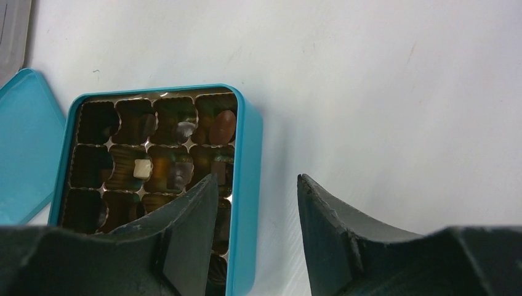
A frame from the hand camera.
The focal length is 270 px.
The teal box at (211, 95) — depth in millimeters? 226 millimeters
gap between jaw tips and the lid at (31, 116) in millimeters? 372 millimeters
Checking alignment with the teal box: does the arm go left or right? Left
